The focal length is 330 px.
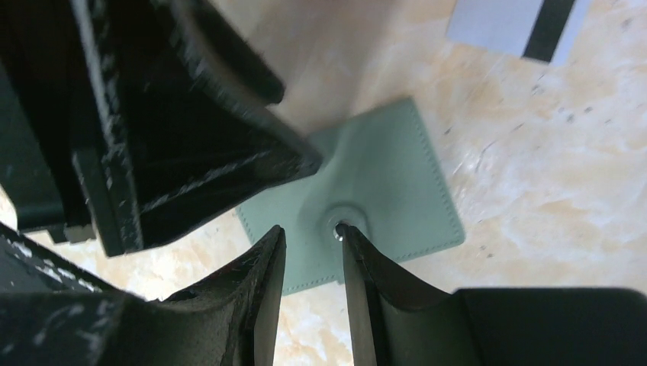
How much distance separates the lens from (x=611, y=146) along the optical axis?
0.495 ft

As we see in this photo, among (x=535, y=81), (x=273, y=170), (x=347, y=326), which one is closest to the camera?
(x=273, y=170)

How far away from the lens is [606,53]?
0.144 metres

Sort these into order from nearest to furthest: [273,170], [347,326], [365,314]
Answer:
[365,314]
[273,170]
[347,326]

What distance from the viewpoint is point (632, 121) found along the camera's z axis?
0.147 meters

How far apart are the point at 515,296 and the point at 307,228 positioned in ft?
0.520

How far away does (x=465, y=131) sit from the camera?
16.2cm

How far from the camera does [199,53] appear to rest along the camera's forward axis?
0.063 meters

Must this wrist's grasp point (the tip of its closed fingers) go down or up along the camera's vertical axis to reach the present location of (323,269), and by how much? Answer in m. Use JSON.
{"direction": "down", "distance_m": 0.029}

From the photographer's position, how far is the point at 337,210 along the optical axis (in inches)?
7.24

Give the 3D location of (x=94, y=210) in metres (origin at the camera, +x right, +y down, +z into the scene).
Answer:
(-0.057, 0.006, 0.081)

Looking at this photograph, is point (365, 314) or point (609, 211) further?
point (609, 211)

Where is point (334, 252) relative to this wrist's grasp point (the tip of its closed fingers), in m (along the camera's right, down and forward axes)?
(0.010, 0.018, 0.040)

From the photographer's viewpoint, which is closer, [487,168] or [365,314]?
[365,314]

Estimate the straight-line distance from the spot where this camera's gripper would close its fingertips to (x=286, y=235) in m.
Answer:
0.048

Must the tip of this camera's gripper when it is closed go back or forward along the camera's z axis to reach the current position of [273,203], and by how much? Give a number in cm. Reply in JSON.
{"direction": "forward", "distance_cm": 4.2}

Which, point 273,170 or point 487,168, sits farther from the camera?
point 487,168

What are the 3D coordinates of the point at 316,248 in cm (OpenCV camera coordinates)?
(-0.4, 3.7, 19.1)

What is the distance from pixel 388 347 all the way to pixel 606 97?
161 mm

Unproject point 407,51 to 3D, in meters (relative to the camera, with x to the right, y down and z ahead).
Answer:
(0.041, -0.065, 0.161)

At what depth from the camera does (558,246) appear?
0.164 metres

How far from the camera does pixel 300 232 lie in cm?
19.1

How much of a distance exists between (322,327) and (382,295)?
145 mm

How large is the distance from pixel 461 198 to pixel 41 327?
0.555 feet

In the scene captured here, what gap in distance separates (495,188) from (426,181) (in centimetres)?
3.4

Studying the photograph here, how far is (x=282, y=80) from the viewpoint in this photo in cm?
17.6

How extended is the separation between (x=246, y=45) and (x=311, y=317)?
0.511ft
